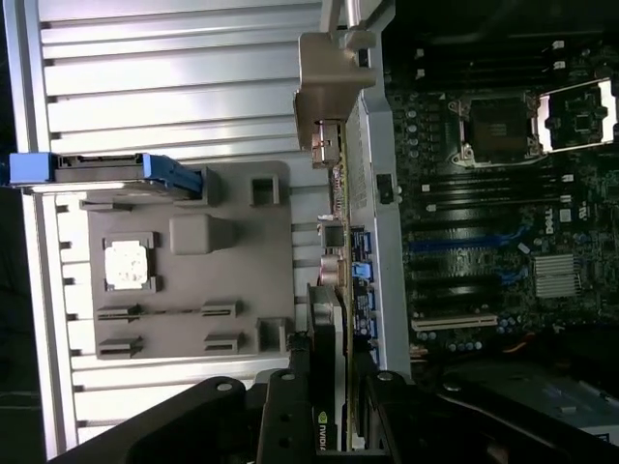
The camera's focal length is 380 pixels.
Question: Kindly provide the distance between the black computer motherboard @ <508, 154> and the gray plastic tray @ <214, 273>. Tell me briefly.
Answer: Estimated: 336mm.

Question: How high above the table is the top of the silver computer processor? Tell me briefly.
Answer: Its top is 24mm up.

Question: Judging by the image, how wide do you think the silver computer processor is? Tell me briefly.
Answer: About 43mm across.

